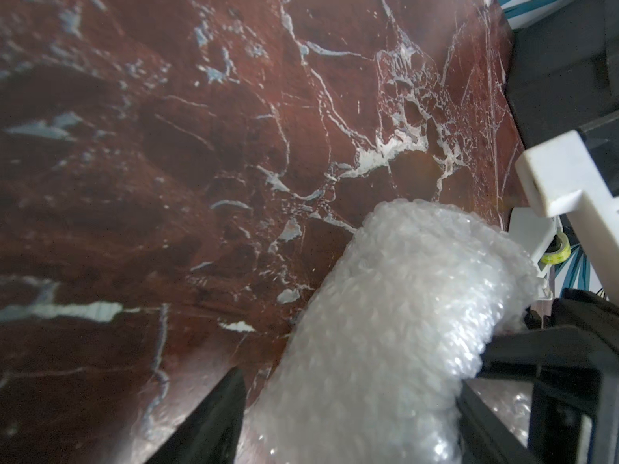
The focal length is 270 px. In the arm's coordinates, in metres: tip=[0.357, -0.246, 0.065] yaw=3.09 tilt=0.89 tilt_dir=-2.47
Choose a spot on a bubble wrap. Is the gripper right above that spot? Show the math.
Bubble wrap: pixel (398, 387)
Going straight down, the gripper lands at: (271, 342)
Offset right in the image ~ 0.004 m
Offset up in the image ~ 0.002 m
Image right, in the arm's axes = (cos(yaw), sin(yaw)) = (cos(3.09), sin(3.09)) = (-0.999, 0.052)
Image up, in the arm's axes = (-sin(yaw), cos(yaw)) = (-0.052, -0.999)
Move = offset right * image right + offset up * image up = 0.004 * (-0.999, 0.052) + 0.002 * (-0.052, -0.999) = (-0.004, -0.002) m
Goal = tip + move = (0.357, -0.246) + (-0.004, -0.002) = (0.353, -0.248) m
Distance to move = sqrt((-0.004)**2 + (-0.002)**2) = 0.004 m
Lined up (within 0.02 m)? 0.004 < 0.02, so yes
